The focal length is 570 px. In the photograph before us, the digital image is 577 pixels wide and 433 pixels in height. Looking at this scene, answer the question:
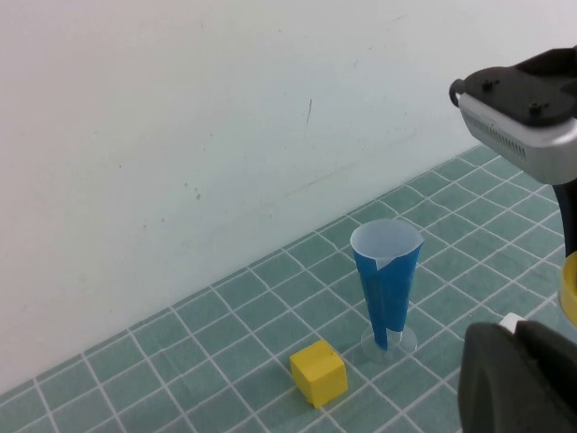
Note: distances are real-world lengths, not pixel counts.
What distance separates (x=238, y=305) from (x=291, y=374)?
0.119m

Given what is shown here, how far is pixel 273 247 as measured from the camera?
706 mm

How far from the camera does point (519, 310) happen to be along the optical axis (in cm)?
57.2

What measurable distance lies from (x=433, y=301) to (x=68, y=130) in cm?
39.2

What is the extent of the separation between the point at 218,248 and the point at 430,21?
376 millimetres

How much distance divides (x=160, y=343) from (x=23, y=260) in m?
0.159

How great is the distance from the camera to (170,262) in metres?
0.623

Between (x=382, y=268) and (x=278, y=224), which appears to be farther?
(x=278, y=224)

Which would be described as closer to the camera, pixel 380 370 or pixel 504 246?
pixel 380 370

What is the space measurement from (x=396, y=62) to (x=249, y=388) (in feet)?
1.378

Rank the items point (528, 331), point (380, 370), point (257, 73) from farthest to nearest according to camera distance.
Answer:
1. point (257, 73)
2. point (380, 370)
3. point (528, 331)

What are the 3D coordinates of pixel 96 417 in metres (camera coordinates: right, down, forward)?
(-0.176, 0.185, 0.527)

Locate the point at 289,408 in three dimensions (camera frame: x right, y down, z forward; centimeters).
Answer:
(0.1, 17.1, 50.8)

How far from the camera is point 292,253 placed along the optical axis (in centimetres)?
69.7

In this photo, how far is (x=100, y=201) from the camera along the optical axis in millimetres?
545

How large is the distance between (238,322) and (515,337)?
1.710 ft

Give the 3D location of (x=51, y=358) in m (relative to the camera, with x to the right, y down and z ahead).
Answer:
(-0.242, 0.146, 0.587)

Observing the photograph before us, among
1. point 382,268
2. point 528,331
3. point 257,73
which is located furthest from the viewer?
point 257,73

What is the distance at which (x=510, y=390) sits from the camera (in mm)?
86

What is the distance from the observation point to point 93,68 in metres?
0.488

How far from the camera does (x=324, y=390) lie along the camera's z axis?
49.5 cm

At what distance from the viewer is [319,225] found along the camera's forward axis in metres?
0.737

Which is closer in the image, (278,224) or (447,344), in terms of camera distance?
(447,344)
